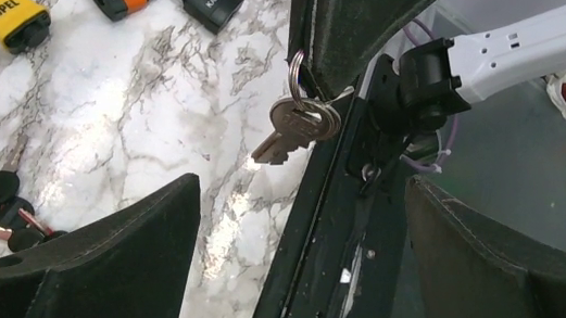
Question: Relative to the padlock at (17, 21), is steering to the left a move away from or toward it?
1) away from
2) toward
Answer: 2

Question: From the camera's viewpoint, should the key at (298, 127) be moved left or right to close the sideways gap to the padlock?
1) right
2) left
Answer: 2

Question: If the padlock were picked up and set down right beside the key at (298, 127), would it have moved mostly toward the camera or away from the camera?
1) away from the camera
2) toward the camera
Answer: 2

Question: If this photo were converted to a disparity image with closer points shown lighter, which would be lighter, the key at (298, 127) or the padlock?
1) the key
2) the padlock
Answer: 1

